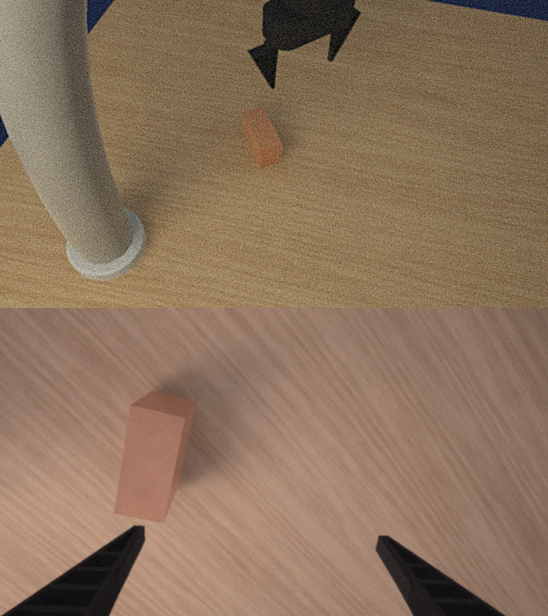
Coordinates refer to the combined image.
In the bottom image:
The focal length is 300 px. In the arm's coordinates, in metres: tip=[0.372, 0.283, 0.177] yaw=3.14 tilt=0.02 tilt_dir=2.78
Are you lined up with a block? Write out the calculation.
Block: pixel (153, 455)
Where the gripper would land: (252, 439)
Error right in the image ≈ -0.060 m
Error up in the image ≈ 0.003 m
Image right, in the arm's axes = (cos(yaw), sin(yaw)) = (cos(3.14), sin(3.14)) = (-1.000, 0.002)
Image up, in the arm's axes = (-sin(yaw), cos(yaw)) = (-0.002, -1.000)
Move = error right · image right + error up · image up = -0.060 · (-1.000, 0.002) + 0.003 · (-0.002, -1.000) = (0.060, -0.003) m
Target = tip + move = (0.372, 0.283) + (0.060, -0.003) = (0.432, 0.280) m
Distance to move = √(0.060² + (-0.003)²) = 0.060 m
Lined up (within 0.02 m)? 0.060 ≥ 0.02, so no
